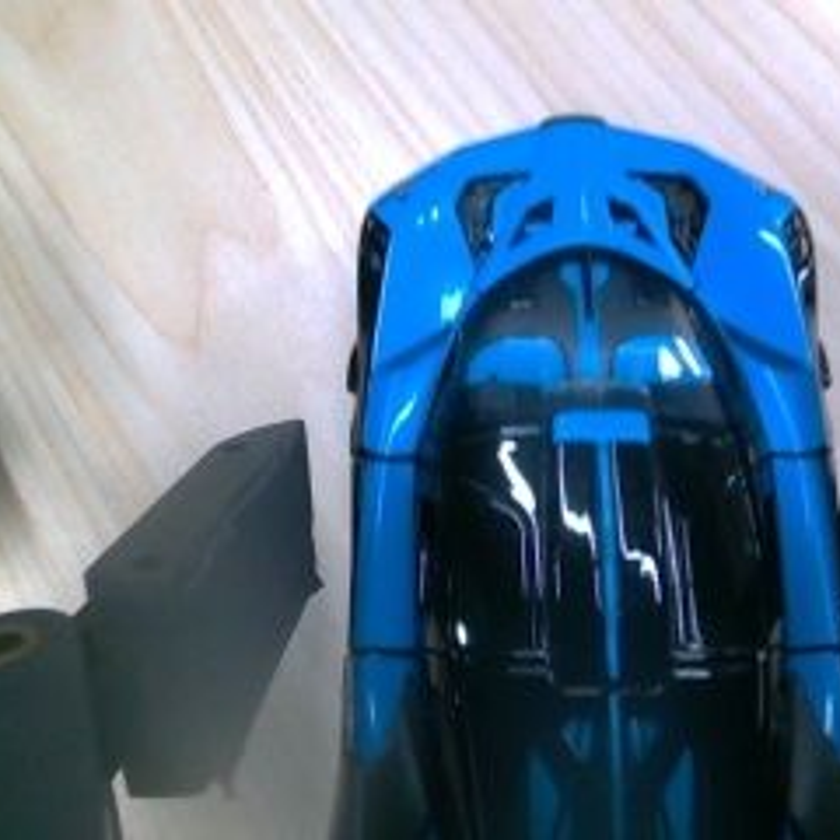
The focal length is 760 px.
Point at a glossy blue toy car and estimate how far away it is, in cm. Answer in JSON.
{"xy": [600, 673], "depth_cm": 7.3}
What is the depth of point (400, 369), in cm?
8.2
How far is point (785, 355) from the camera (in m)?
0.08
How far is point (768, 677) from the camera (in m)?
0.07
